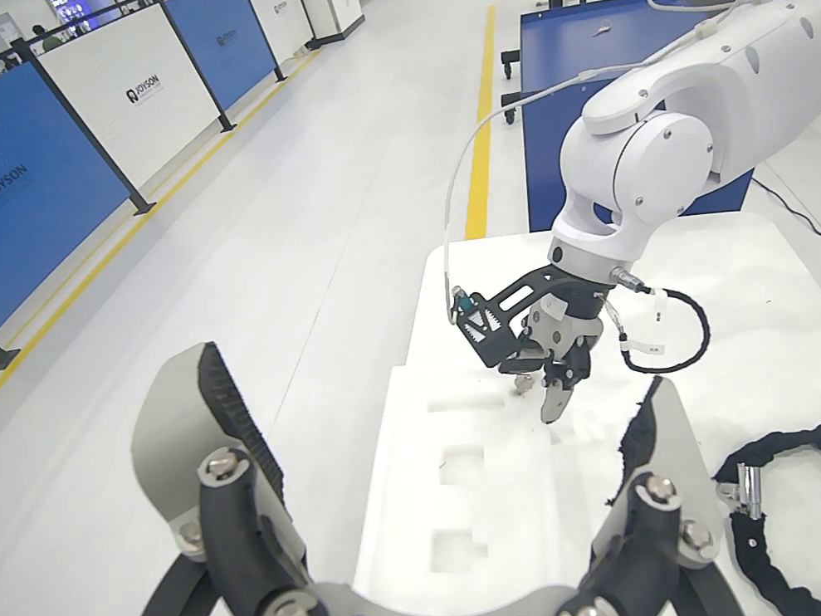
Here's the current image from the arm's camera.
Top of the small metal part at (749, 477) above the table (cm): 4.0
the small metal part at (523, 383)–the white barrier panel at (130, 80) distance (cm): 382.1
